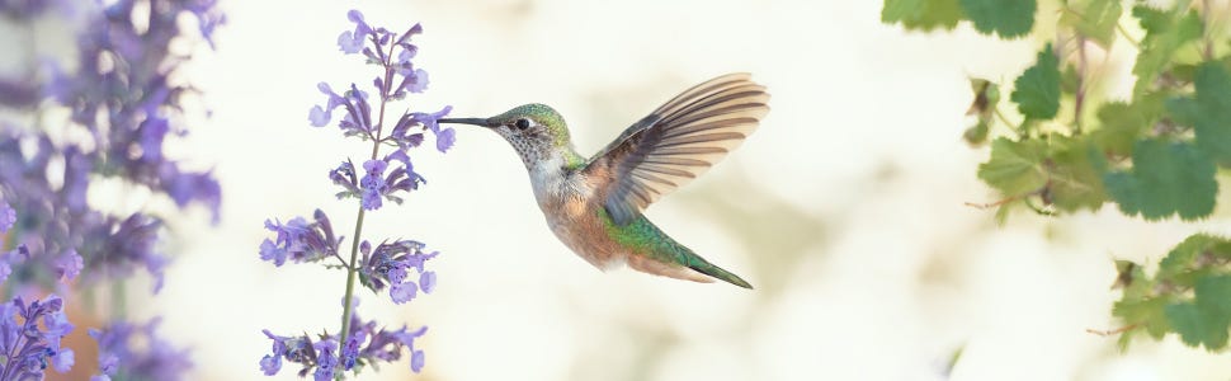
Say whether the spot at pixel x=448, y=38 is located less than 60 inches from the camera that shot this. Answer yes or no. Yes.
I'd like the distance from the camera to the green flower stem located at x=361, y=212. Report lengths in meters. 0.448 meters.
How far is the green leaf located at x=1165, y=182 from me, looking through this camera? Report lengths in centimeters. 58.1 centimeters.
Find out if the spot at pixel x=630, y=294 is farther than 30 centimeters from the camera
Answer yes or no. Yes.
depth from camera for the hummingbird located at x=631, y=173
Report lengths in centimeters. 53.9 centimeters.
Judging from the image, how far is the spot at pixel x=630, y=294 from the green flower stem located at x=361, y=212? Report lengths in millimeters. 329 millimeters.
